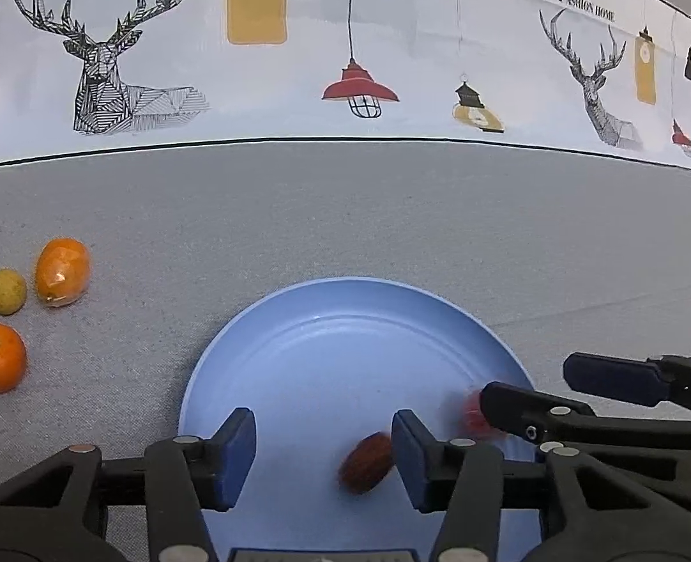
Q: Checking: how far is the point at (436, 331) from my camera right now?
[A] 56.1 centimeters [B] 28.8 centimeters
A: B
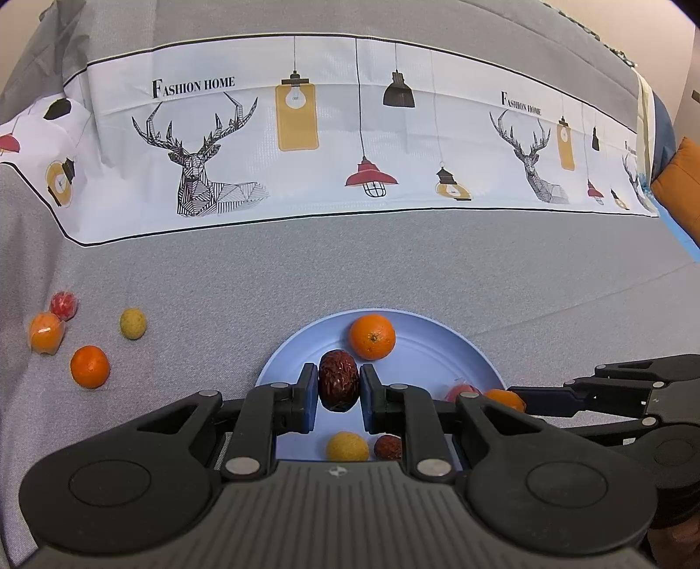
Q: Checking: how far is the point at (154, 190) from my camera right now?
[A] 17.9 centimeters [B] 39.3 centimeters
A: B
